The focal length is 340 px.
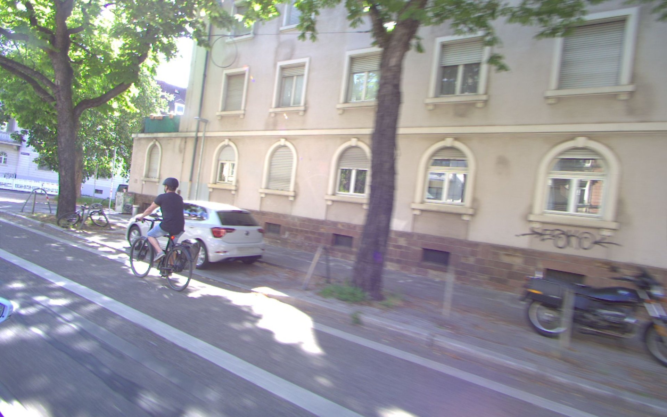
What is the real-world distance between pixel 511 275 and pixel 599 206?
8.46 ft

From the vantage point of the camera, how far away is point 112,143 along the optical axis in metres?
26.2

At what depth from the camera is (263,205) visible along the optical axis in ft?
43.3

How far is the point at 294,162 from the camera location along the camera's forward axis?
40.8 ft

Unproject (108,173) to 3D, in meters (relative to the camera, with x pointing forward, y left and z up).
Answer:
(26.70, 17.61, 3.34)

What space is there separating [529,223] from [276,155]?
28.9 feet

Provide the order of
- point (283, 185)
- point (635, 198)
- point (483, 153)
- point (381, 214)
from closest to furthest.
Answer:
point (381, 214), point (635, 198), point (483, 153), point (283, 185)

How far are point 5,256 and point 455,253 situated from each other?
393 inches

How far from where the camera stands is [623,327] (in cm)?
490

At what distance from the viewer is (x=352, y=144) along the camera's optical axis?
1125 cm

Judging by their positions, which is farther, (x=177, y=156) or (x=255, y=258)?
(x=177, y=156)

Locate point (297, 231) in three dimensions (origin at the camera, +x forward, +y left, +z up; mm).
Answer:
(12200, 1350, -477)

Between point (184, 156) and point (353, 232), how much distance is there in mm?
9498

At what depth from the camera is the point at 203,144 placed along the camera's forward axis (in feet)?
49.6

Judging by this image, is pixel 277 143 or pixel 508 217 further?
pixel 277 143

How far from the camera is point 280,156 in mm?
13061

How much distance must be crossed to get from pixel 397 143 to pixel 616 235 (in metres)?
5.69

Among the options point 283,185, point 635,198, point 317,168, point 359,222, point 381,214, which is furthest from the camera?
point 283,185

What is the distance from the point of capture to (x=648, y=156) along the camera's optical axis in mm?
7506

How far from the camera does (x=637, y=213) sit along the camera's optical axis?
24.8ft

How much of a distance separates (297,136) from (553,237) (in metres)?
8.51

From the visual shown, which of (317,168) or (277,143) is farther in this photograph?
(277,143)

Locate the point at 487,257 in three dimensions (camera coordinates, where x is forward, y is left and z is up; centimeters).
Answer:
(897, -400, -100)
